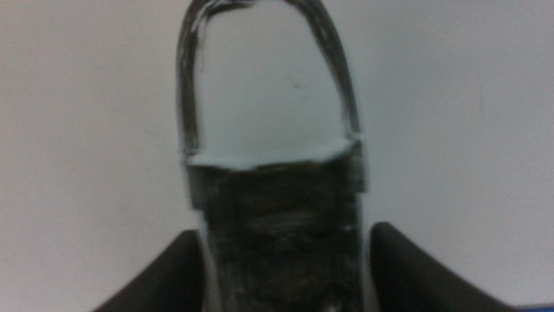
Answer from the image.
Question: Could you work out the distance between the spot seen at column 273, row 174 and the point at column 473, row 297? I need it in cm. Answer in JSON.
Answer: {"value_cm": 4.6}

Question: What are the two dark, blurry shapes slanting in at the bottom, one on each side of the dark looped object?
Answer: Gripper fingers

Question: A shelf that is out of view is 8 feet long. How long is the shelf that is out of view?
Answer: The shelf is 8 feet long.

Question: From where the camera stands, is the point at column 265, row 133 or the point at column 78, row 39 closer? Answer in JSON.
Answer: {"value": "point at column 265, row 133"}

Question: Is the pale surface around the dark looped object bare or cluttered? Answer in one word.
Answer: Bare

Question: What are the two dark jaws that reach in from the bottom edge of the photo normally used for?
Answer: They are used for gripping and holding objects.

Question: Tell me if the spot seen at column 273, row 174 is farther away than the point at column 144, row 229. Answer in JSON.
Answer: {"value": false}

